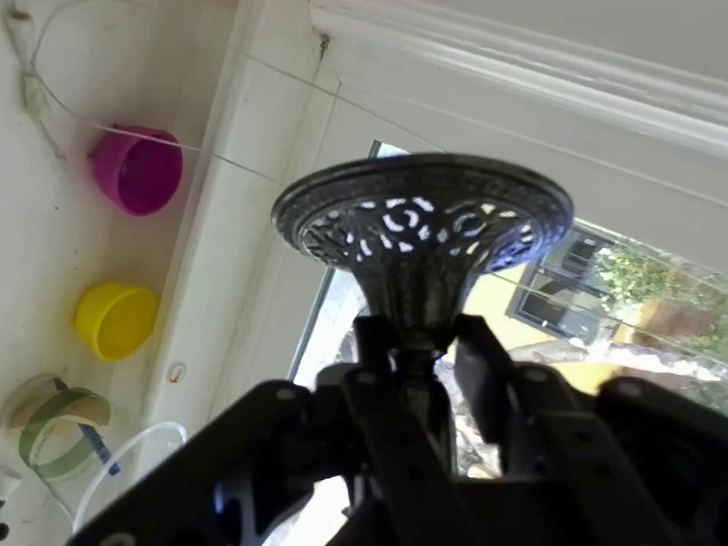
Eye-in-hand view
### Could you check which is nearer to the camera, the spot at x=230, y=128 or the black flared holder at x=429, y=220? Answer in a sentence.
I'd say the black flared holder at x=429, y=220.

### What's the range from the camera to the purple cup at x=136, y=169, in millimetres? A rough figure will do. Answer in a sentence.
I'd say 381 mm.

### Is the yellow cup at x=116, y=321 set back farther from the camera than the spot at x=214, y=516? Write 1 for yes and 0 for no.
1

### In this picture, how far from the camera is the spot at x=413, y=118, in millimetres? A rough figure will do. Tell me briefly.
413 mm from the camera.

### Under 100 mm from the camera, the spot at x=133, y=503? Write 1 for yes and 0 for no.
1

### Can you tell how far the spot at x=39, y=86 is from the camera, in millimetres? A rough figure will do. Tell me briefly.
308 mm or so.

